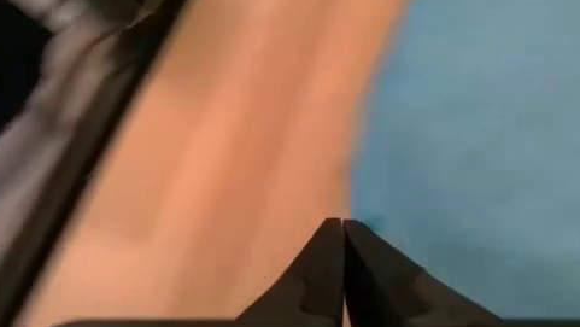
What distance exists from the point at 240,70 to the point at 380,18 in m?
0.071

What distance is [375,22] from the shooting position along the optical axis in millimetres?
179

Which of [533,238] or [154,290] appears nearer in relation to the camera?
[533,238]

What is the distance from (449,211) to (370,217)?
0.088 feet

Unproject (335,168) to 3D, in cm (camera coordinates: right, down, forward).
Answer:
(1.9, 0.2, 15.6)

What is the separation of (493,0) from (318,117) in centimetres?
8.7

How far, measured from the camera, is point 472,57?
0.496 feet

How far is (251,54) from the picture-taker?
7.83 inches

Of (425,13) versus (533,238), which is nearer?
(533,238)

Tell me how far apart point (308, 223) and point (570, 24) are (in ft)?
0.411

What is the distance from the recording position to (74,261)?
0.610ft

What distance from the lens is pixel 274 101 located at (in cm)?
18.1

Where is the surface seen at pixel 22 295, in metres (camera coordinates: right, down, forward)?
(-0.125, 0.062, 0.188)

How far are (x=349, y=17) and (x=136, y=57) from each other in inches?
4.60

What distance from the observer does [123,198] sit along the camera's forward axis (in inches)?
7.49

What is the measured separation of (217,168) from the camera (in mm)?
178

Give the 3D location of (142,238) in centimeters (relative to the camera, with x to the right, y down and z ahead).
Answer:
(-6.5, 3.3, 17.7)

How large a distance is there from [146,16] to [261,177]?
12.2 centimetres

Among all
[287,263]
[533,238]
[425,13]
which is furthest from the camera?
[425,13]

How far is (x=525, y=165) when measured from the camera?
12.8 cm

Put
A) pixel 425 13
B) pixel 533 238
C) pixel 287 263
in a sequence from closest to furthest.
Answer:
pixel 533 238 → pixel 287 263 → pixel 425 13

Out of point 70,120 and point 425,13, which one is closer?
point 425,13

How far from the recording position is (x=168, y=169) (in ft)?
0.616
